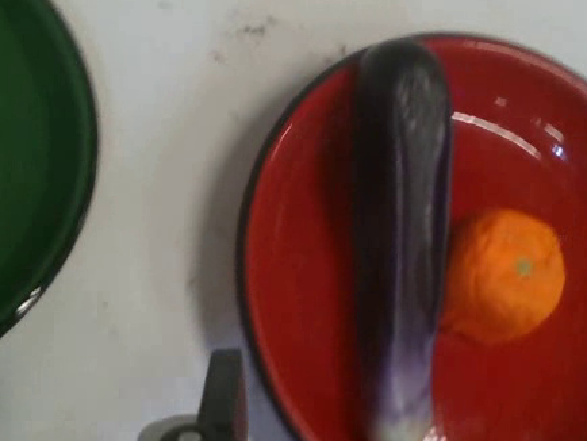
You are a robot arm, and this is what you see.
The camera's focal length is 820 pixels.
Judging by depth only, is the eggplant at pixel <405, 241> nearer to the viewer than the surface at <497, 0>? yes
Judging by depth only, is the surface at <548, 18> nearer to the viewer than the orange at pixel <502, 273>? no
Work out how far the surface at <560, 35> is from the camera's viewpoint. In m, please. 0.488m
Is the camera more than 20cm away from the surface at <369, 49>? yes
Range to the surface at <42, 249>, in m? 0.343m
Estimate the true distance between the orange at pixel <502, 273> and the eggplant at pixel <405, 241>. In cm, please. 4.9cm
